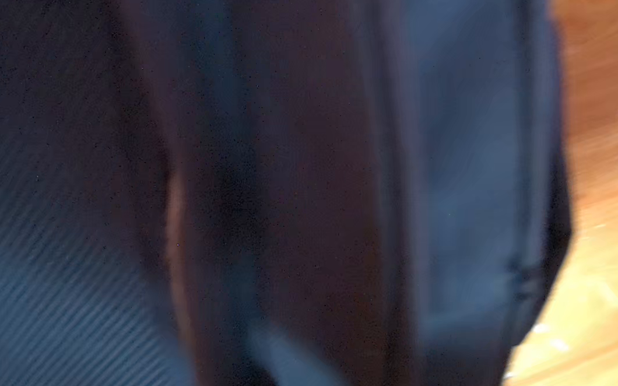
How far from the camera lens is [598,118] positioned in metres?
0.216

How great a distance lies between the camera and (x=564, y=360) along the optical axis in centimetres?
28.2

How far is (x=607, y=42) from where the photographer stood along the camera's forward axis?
0.201 meters

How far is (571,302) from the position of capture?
0.865ft

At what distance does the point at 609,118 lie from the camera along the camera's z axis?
8.52 inches

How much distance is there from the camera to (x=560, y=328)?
0.889 ft

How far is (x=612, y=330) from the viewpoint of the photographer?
275mm

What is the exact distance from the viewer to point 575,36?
200 millimetres
